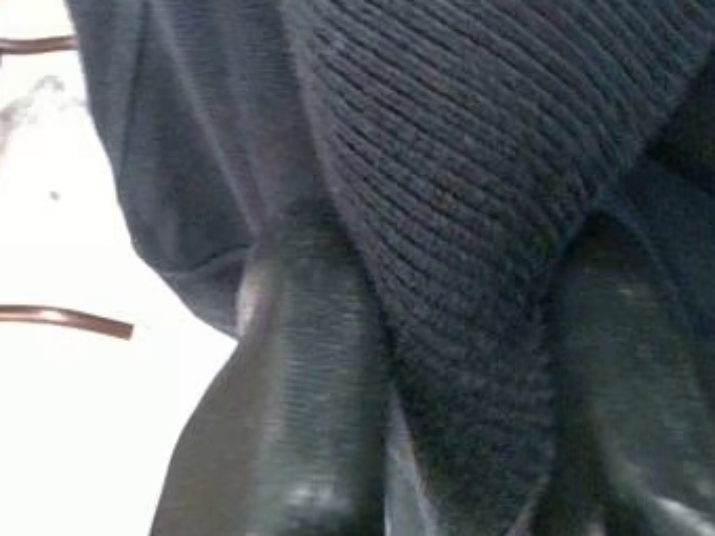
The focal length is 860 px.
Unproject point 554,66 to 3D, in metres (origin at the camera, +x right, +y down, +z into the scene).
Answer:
(0.015, -0.016, 0.065)

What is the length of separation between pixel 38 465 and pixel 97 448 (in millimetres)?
62

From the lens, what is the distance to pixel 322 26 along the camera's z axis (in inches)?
2.61

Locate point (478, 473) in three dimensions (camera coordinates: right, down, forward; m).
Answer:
(0.010, 0.017, 0.073)

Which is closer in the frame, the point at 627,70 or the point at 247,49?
the point at 627,70

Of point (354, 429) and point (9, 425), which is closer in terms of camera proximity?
point (354, 429)

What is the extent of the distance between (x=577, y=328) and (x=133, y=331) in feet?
2.806

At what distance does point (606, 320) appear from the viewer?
6.4 cm

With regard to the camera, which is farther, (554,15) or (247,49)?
(247,49)

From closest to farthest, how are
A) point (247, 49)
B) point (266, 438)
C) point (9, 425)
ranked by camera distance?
point (266, 438) → point (247, 49) → point (9, 425)

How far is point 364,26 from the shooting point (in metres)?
0.065

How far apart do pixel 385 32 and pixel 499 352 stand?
2.7 cm

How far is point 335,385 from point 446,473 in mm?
18

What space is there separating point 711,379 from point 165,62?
9.6cm

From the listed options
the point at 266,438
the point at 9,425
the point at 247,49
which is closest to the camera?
the point at 266,438

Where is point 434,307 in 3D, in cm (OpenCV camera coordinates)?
(0.6, 0.3, 6.9)

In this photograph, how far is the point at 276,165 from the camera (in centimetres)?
11.1

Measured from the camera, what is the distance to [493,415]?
0.071m

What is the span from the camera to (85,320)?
86.4 cm

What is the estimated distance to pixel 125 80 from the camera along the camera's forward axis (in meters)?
0.137

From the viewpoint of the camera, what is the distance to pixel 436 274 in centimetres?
6.8

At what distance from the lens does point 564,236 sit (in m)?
0.069
